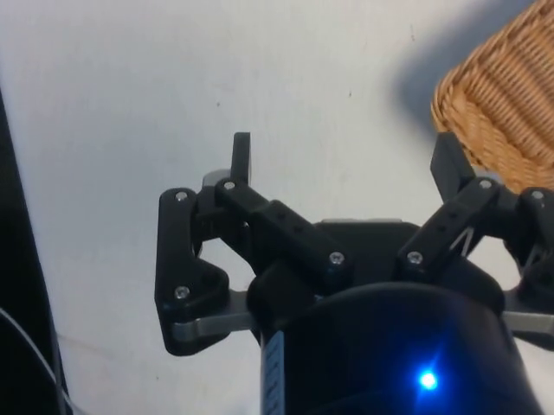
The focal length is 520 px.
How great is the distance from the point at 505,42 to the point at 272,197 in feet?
0.803

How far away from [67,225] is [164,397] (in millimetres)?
307

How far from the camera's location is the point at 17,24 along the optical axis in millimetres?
418

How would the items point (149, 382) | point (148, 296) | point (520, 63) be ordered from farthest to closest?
point (149, 382) > point (148, 296) > point (520, 63)

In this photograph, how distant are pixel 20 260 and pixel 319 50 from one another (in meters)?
0.389

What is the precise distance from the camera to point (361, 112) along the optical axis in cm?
46.2

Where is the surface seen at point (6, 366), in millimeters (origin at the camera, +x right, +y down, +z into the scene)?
(-360, 198, 703)

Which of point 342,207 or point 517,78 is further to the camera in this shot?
point 342,207

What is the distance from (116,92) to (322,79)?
176 mm

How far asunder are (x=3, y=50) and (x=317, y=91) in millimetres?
258

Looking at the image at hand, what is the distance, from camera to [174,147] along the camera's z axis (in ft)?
1.589

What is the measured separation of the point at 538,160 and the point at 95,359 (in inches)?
21.93

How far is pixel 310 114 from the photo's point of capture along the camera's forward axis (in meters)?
0.463

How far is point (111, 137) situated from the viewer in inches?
18.87

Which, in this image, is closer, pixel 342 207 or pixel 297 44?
pixel 297 44

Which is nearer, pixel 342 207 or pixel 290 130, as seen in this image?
pixel 290 130

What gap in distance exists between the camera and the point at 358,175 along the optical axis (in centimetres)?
50.1

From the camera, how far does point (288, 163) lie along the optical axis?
495 millimetres

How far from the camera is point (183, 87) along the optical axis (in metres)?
0.449

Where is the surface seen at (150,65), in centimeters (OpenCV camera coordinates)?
(-10.6, -12.5, 43.7)

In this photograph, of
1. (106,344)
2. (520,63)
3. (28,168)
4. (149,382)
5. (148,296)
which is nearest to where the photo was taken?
(520,63)

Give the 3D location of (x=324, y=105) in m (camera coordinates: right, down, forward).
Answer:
(0.040, -0.097, 0.458)

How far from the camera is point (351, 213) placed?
529mm
